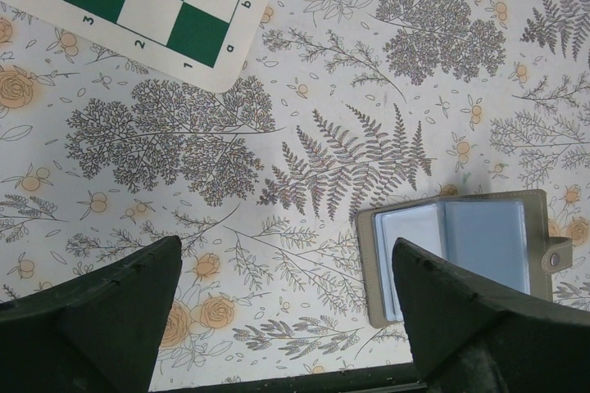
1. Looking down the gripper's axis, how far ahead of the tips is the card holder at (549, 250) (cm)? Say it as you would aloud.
five centimetres
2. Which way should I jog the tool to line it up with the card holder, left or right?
right
